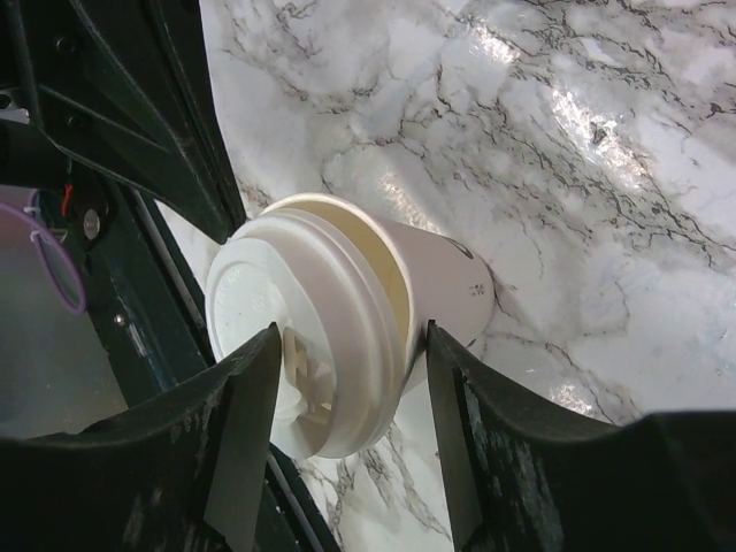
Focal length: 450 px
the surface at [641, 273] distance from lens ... 19.8 centimeters.
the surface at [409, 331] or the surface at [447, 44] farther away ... The surface at [447, 44].
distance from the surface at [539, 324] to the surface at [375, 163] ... 13.2 centimeters.
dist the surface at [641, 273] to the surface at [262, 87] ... 26.8 centimeters.
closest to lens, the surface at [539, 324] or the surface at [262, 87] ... The surface at [539, 324].
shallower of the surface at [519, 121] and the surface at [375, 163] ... The surface at [519, 121].
